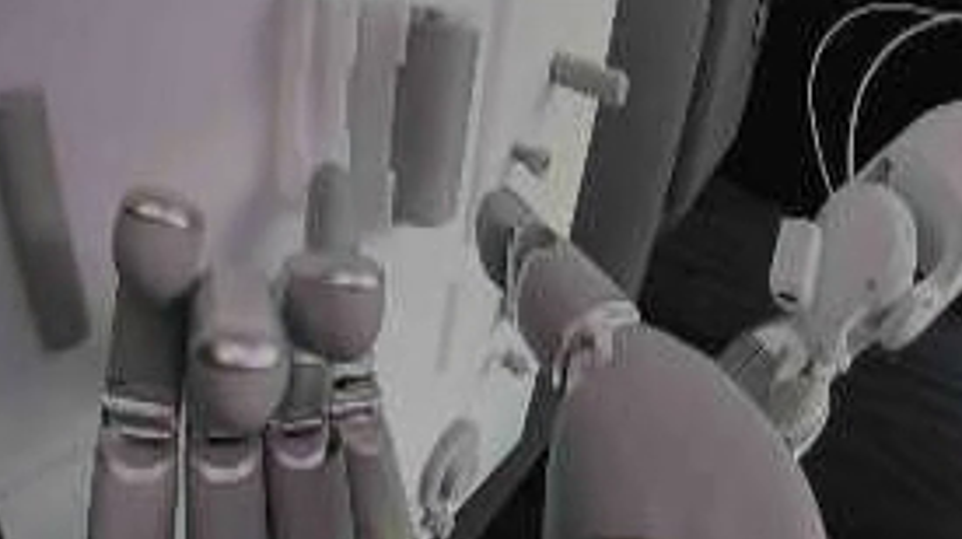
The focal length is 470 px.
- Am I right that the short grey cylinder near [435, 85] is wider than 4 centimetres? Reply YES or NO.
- NO
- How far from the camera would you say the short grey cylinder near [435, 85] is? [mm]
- 148 millimetres
